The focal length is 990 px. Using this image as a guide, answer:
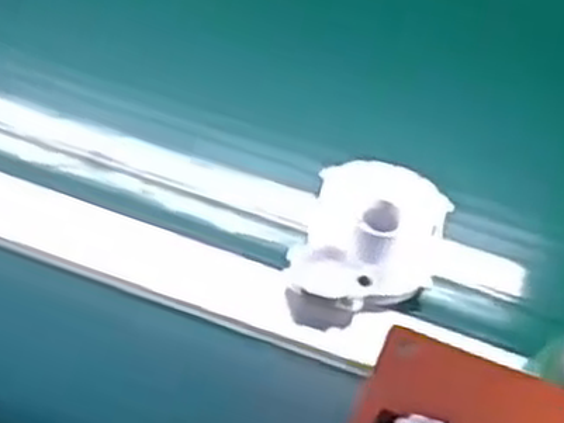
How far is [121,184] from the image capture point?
54.2cm

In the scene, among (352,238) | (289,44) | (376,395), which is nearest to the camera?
(376,395)

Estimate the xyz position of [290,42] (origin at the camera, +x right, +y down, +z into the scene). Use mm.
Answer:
(13, -251, 1468)

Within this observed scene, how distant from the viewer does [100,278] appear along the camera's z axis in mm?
516

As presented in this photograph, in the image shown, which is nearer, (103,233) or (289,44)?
(103,233)

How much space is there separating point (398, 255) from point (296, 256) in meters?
0.05

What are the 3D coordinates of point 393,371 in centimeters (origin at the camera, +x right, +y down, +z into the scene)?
(4.4, 6.4, 40.2)

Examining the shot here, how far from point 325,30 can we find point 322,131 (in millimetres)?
147

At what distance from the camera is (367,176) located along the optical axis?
1.768 ft

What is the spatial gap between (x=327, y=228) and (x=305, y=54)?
96.7 cm

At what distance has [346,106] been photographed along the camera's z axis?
4.634 feet

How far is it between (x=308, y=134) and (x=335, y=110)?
0.192ft

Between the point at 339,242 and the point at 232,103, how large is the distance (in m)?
1.02

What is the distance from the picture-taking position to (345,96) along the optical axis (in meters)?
1.44

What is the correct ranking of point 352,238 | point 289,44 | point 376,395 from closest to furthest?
point 376,395
point 352,238
point 289,44

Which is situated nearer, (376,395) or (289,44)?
(376,395)

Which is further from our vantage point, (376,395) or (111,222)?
(111,222)

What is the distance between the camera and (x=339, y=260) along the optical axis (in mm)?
511

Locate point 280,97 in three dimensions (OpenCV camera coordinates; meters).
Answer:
(-0.002, -0.172, 1.499)

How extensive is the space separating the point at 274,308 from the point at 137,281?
74 millimetres

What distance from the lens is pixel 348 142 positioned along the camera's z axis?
56.50 inches

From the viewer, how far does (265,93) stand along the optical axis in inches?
59.42

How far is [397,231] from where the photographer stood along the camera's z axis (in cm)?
51.1
